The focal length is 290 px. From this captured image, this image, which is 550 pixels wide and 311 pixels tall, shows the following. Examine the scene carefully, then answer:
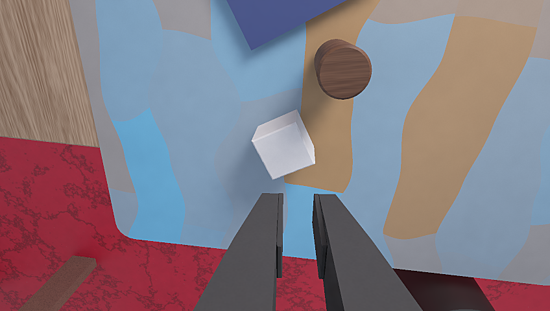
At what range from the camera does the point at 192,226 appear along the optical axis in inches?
11.57

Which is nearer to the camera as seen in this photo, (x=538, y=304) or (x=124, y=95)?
(x=124, y=95)

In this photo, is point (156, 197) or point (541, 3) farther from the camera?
point (156, 197)

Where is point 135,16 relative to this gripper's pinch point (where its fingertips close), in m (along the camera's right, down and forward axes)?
(-0.113, -0.126, 0.093)

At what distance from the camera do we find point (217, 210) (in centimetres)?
28.3

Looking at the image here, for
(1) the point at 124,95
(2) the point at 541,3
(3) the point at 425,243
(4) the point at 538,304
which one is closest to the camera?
(2) the point at 541,3

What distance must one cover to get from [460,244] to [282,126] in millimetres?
209

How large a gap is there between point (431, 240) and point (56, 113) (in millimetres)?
358

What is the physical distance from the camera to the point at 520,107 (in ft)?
0.715

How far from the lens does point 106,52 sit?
22.9 cm

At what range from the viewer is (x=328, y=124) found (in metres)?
0.237

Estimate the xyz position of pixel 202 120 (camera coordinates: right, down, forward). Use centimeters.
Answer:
(-6.1, -2.9, 24.6)

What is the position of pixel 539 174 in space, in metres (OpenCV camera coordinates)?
(0.216, 0.016, 0.238)

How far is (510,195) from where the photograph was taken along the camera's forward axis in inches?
9.77

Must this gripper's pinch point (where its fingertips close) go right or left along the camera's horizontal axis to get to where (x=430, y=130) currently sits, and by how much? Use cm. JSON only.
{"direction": "right", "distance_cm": 11.3}

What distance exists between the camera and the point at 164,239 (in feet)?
0.999

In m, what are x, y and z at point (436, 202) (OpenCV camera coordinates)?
(0.142, 0.041, 0.257)

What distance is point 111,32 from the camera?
0.730ft

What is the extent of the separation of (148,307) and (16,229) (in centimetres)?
85.1

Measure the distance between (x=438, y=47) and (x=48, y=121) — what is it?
1.068ft

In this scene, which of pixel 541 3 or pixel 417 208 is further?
pixel 417 208

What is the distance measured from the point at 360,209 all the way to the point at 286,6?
0.181 meters

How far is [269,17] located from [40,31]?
0.181 metres

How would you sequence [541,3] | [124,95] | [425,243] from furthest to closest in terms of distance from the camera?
[425,243] > [124,95] > [541,3]

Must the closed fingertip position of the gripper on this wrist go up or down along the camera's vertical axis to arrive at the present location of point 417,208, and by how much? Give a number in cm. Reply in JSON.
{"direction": "down", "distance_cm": 2.5}

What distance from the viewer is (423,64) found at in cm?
21.2

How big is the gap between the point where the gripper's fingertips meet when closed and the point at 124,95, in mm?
194
